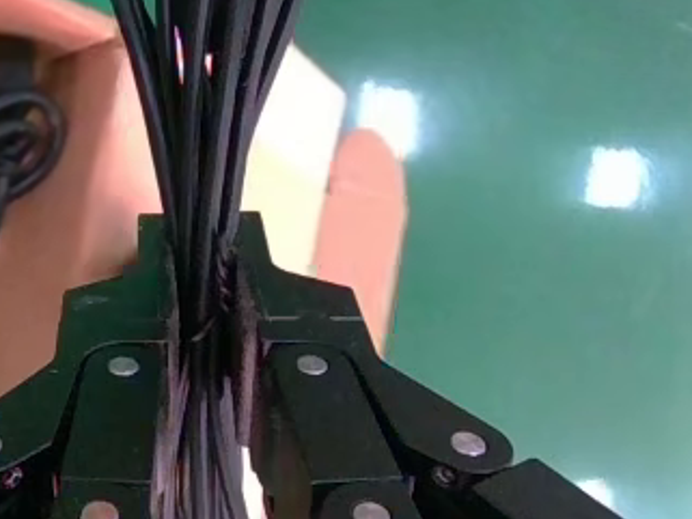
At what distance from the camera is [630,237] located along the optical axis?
190.5 centimetres

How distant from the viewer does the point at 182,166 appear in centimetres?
13.8

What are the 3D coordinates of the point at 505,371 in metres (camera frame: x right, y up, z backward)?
(0.250, -0.183, -1.629)

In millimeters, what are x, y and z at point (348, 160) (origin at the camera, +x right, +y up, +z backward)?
(-1, 50, -487)

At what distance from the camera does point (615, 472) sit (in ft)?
6.038

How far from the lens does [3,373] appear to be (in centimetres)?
33.8

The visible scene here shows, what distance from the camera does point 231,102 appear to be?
13.7 centimetres

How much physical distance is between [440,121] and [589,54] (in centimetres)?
44.1

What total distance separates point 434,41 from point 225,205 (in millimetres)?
1470

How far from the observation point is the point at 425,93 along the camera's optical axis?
1.540 m

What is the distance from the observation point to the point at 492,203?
1634mm

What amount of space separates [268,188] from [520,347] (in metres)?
1.280

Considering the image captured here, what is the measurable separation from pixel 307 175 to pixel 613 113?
5.024 feet

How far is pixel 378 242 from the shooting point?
0.500m

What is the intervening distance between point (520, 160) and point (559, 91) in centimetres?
17.7

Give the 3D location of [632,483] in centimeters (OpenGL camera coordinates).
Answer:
(50.9, -41.1, -187.4)

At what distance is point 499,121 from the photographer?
1663mm

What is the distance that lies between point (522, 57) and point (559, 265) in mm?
369
